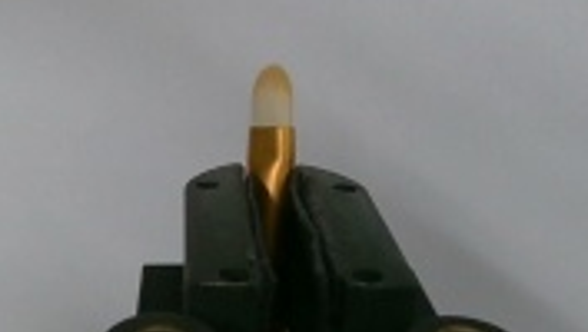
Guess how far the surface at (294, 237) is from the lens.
9.9 centimeters
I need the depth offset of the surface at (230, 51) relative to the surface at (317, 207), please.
8.4 centimeters
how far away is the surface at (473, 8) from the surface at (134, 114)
8.9 centimeters
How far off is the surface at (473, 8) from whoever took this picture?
19.0 centimeters
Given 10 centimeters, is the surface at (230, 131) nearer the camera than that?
nope
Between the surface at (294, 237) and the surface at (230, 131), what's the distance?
8.1 centimeters
